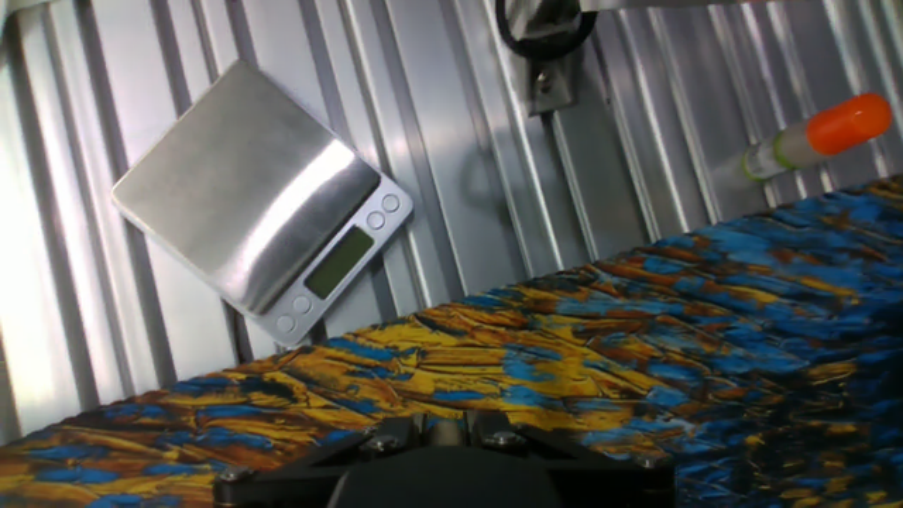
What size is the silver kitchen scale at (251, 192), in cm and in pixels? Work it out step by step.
Actual span ~ 12.1 cm
Edge pixels: (172, 127), (353, 276)
Span in pixels = sqrt((353 - 172)**2 + (276 - 127)**2) = 234 px
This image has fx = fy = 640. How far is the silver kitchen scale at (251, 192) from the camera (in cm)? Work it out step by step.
Depth = focal length * actual span / span in pixels = 640 * 12.1 / 234 = 33.1 cm
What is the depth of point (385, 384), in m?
0.345
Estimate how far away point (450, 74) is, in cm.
37.1
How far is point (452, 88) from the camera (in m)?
0.370
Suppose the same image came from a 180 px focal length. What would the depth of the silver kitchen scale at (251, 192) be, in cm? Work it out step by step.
Depth = focal length * actual span / span in pixels = 180 * 12.1 / 234 = 9.3 cm
